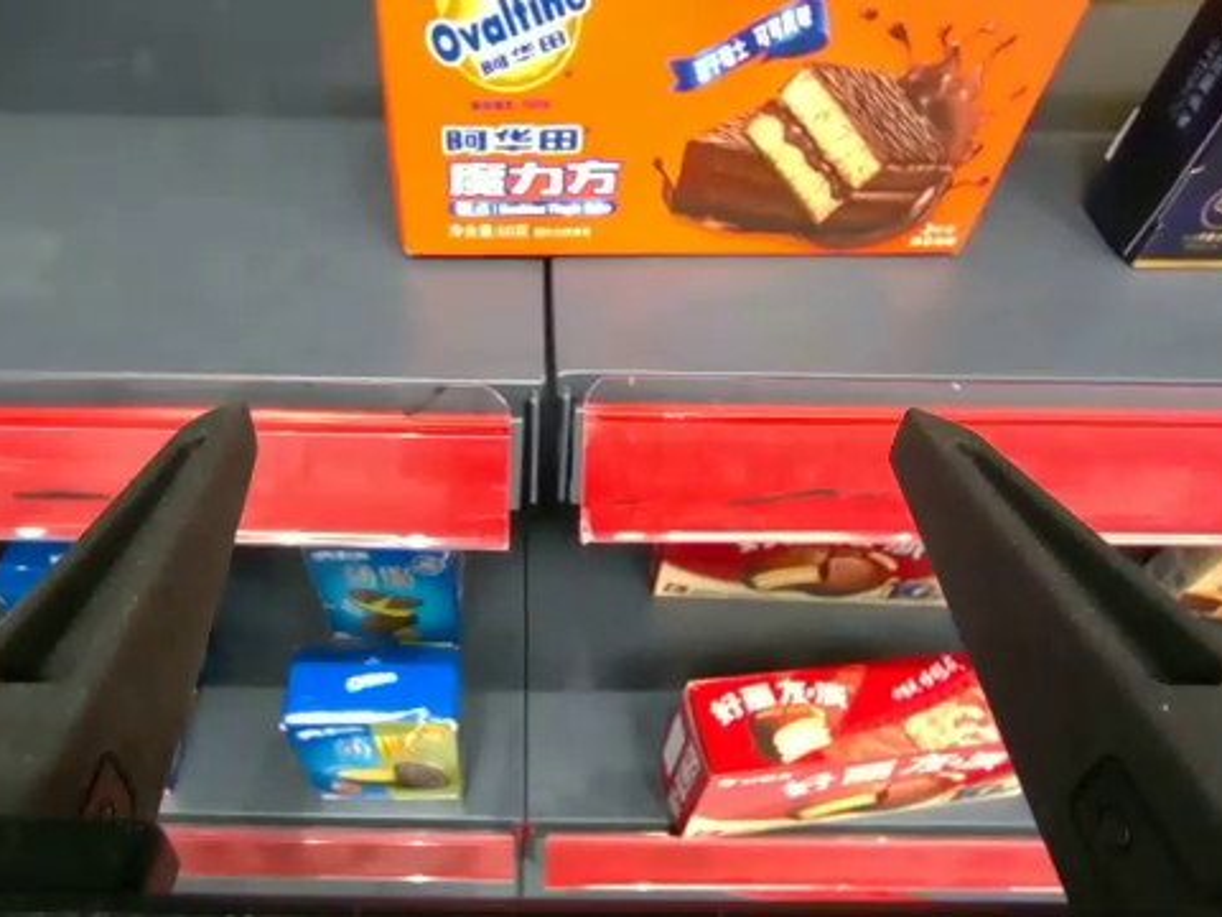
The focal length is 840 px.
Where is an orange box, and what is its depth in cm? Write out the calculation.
Location: (729, 115)
Endpoints: (388, 129), (1022, 129)
Span in the image = 1022 - 388 = 634 px
Actual span ~ 17.9 cm
Distance from the camera = focal length * actual span / span in the image = 840 * 17.9 / 634 = 23.7 cm
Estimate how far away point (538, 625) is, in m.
0.637
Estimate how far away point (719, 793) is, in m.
0.486
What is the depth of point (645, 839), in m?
0.547
